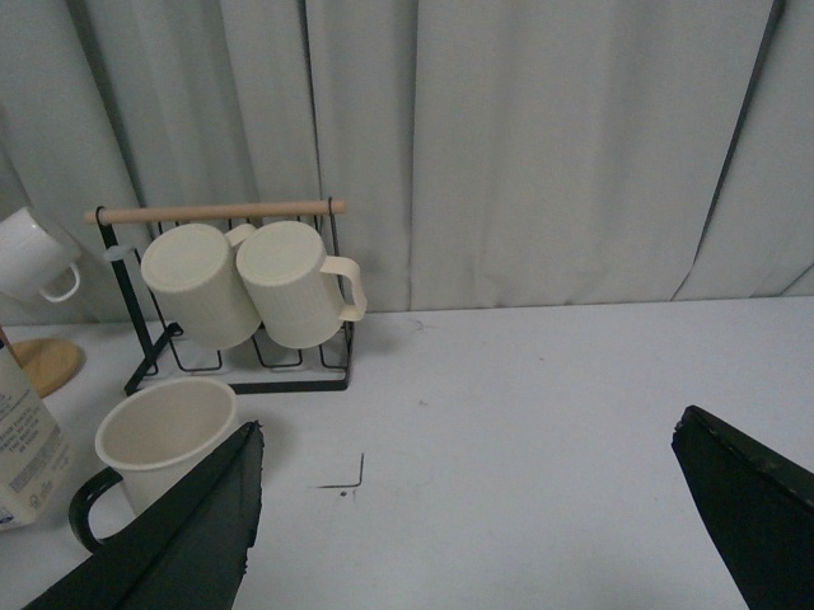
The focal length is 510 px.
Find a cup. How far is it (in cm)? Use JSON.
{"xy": [38, 250], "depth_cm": 47.9}
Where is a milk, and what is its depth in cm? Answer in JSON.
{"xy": [34, 450], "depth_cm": 32.7}
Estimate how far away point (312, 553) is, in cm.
35.9
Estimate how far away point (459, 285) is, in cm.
61.6
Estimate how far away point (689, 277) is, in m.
0.616
